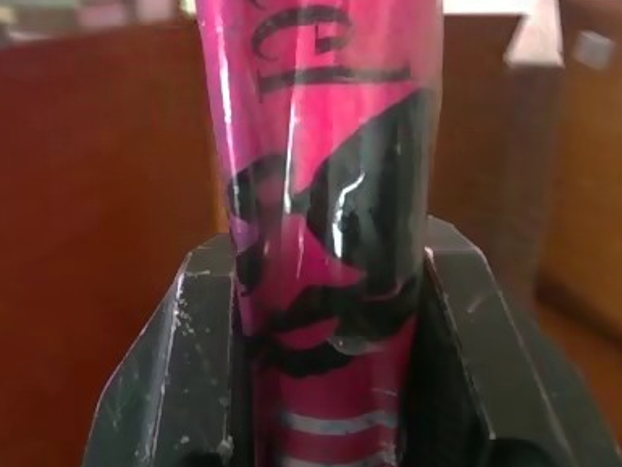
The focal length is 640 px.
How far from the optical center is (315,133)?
0.196 feet

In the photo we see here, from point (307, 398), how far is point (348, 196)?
0.022m

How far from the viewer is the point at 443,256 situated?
3.00 inches

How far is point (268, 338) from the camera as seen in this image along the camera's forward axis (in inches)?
2.59

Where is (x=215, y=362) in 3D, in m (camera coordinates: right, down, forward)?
(-0.009, 0.013, 0.062)

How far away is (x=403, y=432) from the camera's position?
74 millimetres

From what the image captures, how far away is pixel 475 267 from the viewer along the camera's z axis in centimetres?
7.6

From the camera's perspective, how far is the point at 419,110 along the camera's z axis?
0.062 m

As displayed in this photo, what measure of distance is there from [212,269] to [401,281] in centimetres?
2.2

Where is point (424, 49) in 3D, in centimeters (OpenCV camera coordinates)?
(1.1, -1.8, 6.1)

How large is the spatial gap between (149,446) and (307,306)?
2.0 cm

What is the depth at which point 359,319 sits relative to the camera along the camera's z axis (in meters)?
0.065

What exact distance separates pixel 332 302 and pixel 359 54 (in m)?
0.024

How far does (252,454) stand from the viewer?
7.0 centimetres

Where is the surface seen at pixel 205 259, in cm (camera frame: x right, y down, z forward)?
(-1.3, 0.3, 7.6)

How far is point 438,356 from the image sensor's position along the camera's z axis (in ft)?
0.221
